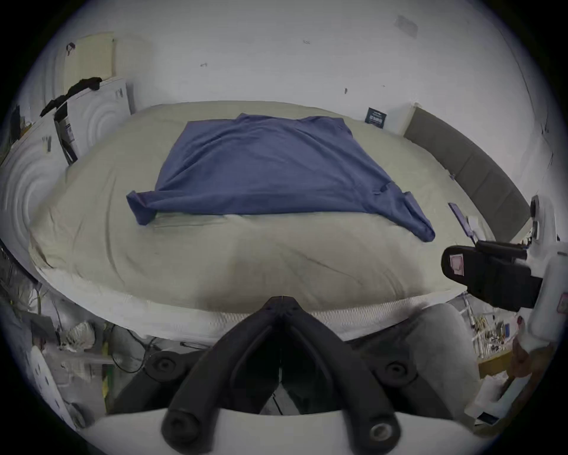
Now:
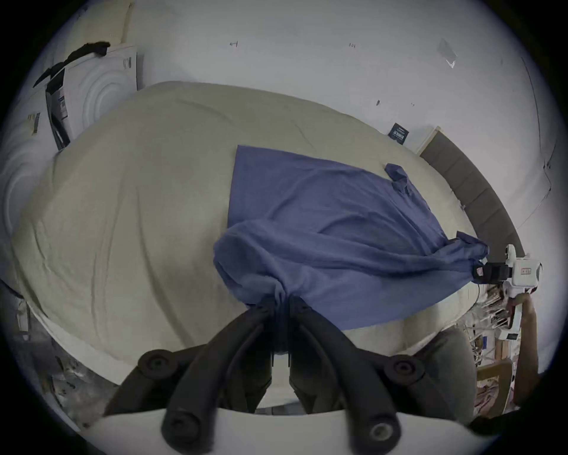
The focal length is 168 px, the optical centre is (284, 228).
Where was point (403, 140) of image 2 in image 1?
[381, 124]
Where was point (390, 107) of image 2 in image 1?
[361, 94]
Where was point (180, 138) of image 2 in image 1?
[147, 144]
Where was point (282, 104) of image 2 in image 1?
[242, 108]
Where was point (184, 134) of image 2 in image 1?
[150, 141]
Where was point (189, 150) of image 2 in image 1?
[150, 150]
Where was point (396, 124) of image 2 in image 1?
[370, 109]
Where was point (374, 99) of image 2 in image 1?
[340, 88]
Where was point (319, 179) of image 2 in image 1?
[231, 149]
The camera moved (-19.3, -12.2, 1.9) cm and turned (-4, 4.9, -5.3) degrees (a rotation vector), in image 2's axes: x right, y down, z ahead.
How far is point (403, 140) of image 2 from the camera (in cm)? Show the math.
Same point in image 1: (381, 124)
Lens distortion: too large to triangulate
Estimated depth ≈ 102.6 cm
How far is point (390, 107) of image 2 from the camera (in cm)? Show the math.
Same point in image 1: (361, 94)
Lens distortion: too large to triangulate
Estimated depth ≈ 82.7 cm
